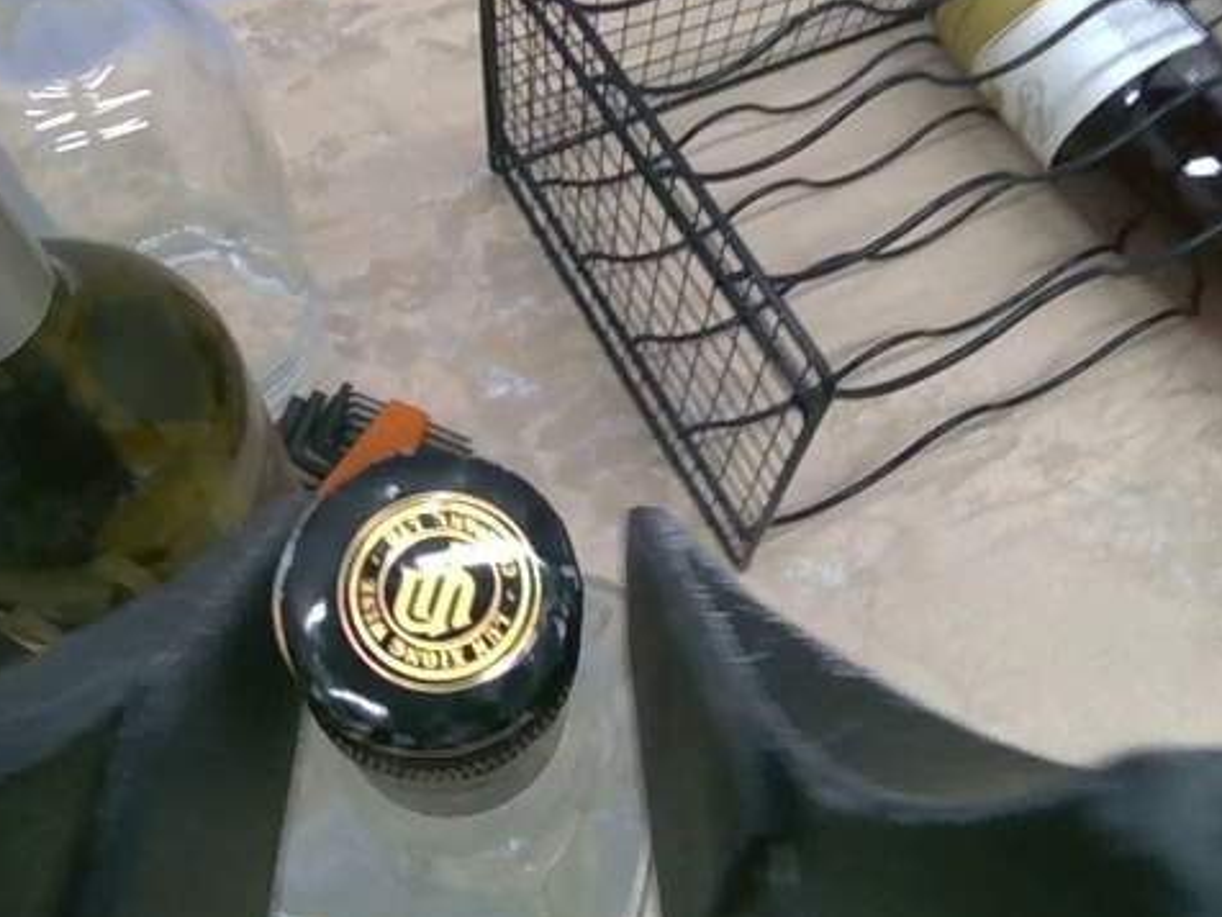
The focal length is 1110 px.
Query: A person facing the same way as the camera: which side of the bottle at x=1128, y=104 is the gold-and-dark label at x=442, y=574 on for them, left or right?
Result: Left.
Query: Is this statement false or true: the bottle at x=1128, y=104 is not to the right of the gold-and-dark label at x=442, y=574?
Result: False.
Query: If they were matching objects, which would take up fewer pixels in this wrist-camera shot, the gold-and-dark label at x=442, y=574 or the bottle at x=1128, y=104?
Result: The bottle.
Query: Which half of the photo, right or left, would you crop off to keep the white label at x=1135, y=29?
Result: Left.
